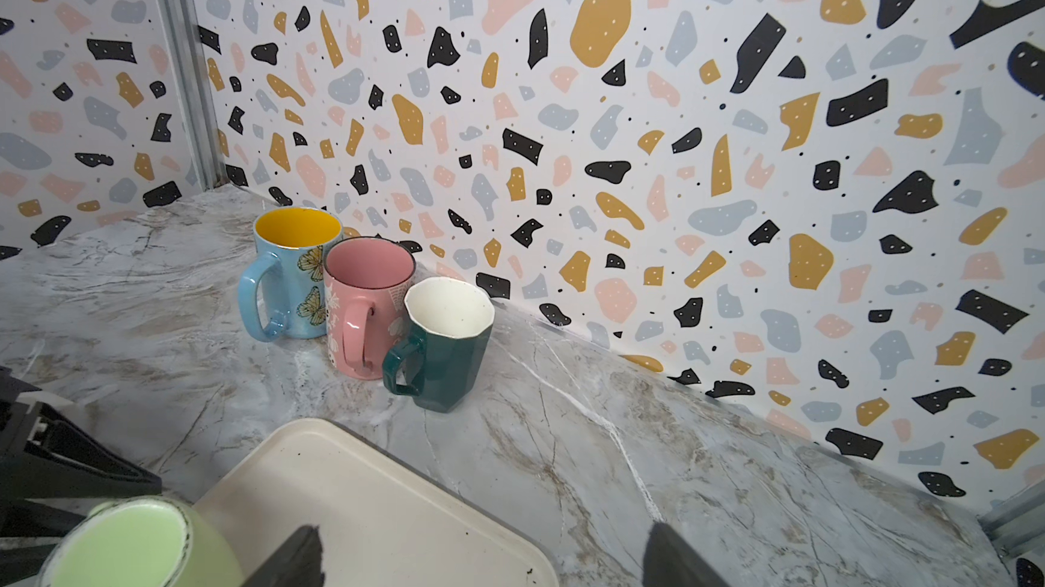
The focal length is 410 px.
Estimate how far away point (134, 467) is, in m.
0.26
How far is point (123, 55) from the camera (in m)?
0.55
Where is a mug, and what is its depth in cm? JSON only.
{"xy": [294, 234], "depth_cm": 45.1}
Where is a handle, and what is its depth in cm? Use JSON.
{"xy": [266, 334], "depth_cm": 40.6}
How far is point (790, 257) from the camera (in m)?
0.45
